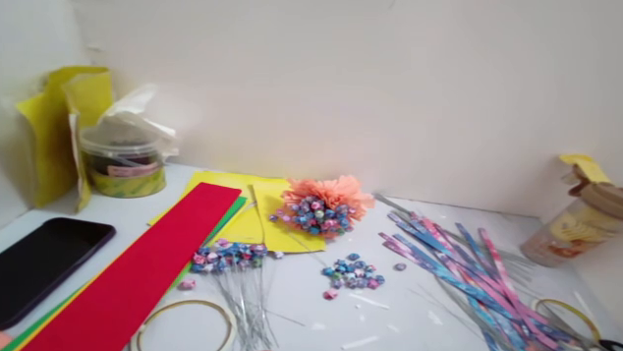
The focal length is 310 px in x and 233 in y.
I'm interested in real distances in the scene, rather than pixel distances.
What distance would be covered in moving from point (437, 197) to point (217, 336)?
488mm

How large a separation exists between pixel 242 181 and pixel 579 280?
57.4 cm

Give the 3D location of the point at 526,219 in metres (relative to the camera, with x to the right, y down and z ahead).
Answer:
(0.444, 0.122, 0.609)

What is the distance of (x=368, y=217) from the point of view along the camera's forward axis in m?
0.51

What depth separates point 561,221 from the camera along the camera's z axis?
0.44m

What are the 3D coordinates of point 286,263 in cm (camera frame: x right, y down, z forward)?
(-3.2, 14.8, 37.3)

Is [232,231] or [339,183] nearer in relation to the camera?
[232,231]

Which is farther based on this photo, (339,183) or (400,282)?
(339,183)

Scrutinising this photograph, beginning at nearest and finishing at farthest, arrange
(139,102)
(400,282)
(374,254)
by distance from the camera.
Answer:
1. (400,282)
2. (374,254)
3. (139,102)

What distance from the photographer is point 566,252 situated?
43.8cm

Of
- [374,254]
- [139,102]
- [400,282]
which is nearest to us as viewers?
[400,282]

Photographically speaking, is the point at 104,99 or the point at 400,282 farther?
the point at 104,99

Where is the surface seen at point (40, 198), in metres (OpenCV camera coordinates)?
(-0.326, 0.039, 0.384)

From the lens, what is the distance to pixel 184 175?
53.0 centimetres

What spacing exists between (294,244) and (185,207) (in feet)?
0.54

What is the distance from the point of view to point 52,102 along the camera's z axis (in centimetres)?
34.5

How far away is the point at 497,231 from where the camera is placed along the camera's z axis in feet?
1.75

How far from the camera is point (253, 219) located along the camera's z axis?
1.431 ft

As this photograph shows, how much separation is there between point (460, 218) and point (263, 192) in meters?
0.36

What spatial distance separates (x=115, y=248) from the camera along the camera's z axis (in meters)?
0.36

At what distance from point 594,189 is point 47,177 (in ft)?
2.29

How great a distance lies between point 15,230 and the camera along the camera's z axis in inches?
14.06

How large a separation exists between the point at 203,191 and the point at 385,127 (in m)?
0.37
